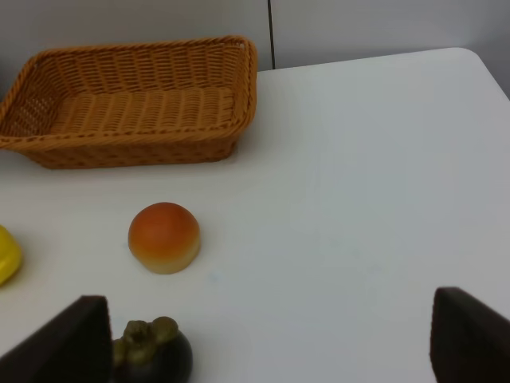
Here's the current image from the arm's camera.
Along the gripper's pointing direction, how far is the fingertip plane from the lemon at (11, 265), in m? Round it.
about 0.29 meters
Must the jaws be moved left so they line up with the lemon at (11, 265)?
yes
